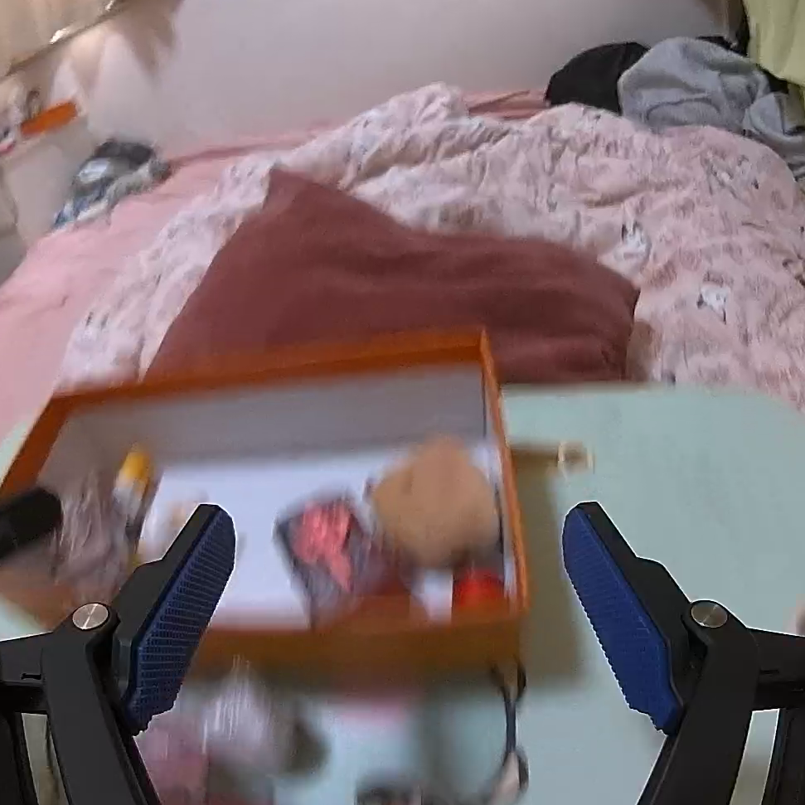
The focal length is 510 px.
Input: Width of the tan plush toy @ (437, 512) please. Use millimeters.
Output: 48 mm
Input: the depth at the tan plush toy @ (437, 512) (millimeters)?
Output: 201 mm
